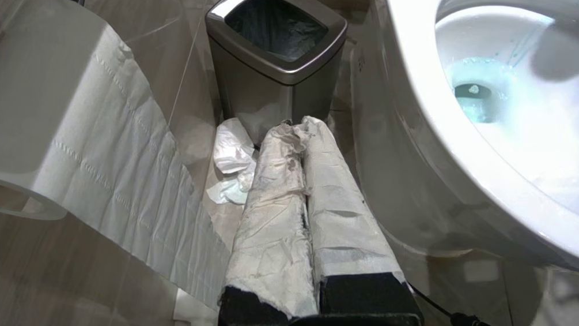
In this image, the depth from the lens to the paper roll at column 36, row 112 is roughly 0.176 metres.
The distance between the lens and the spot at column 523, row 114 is 0.637 metres.
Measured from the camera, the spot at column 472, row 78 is 0.683 metres away.
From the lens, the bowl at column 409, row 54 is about 0.472 metres away.
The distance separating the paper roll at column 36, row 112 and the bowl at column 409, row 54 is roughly 0.415 metres.
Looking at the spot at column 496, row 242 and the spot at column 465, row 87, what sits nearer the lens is the spot at column 496, row 242.
